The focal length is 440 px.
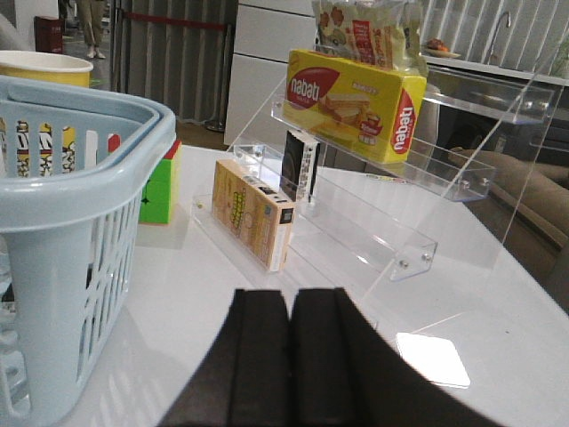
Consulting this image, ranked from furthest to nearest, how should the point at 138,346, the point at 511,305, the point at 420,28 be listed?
the point at 511,305 > the point at 420,28 > the point at 138,346

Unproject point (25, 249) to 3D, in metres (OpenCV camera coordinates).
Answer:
(-0.120, 0.022, 0.207)

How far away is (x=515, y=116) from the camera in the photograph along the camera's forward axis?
38.6 centimetres

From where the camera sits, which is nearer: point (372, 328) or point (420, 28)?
point (372, 328)

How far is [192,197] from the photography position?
61.3cm

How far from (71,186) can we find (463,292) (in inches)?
18.67

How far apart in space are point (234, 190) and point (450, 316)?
28.7 cm

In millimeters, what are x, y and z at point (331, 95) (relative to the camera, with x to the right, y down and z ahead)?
(58, -125, 511)

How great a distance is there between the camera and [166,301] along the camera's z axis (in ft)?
1.415

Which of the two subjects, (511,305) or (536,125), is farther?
(511,305)

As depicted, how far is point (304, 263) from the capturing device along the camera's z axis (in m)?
0.522

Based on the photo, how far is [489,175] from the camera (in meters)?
0.408

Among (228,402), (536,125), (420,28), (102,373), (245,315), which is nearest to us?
(228,402)

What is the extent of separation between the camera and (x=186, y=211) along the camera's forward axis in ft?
2.042

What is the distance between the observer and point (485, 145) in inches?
15.13

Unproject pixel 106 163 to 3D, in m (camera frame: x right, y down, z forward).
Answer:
(-0.091, -0.021, 0.229)

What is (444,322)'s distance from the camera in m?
0.472

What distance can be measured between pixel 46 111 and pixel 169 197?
203 millimetres

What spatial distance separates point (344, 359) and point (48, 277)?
18.9 centimetres

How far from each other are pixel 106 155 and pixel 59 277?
7.16 inches

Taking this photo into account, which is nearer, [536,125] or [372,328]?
[372,328]

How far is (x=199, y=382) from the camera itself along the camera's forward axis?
0.079m

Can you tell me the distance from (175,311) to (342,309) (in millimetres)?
347
